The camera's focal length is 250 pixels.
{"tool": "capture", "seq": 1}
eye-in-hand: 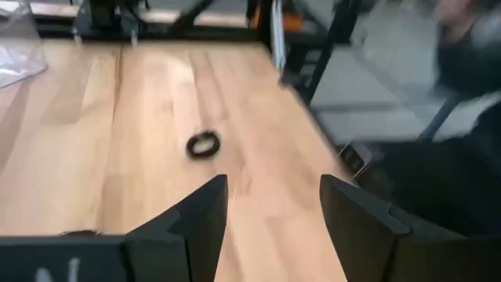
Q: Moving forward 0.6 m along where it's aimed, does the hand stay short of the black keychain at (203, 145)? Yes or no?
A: no
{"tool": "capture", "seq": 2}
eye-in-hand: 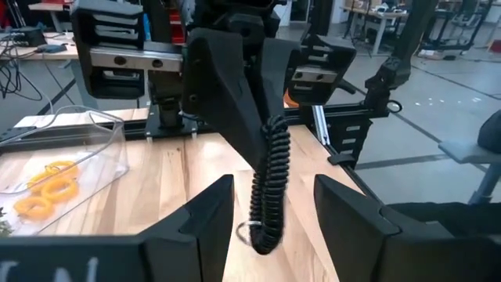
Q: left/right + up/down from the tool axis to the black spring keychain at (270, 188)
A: left by 0.002 m / down by 0.004 m
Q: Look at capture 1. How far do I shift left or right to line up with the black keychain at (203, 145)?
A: left by 0.085 m
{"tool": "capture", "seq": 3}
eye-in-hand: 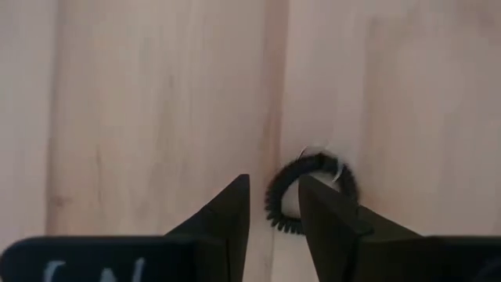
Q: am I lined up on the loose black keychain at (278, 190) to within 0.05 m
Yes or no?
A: yes
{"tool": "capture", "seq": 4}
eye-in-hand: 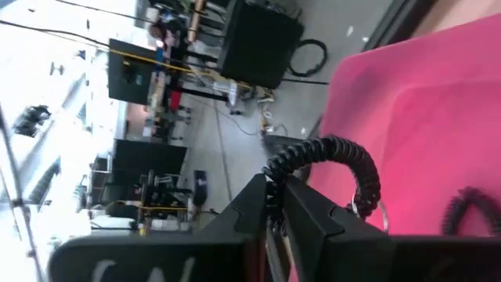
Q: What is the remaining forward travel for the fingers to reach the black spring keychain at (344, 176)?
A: 0.120 m
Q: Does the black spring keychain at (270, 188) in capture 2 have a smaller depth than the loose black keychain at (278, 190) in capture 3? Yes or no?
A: yes
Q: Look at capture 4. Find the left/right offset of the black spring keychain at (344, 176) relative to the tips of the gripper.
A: right by 0.077 m
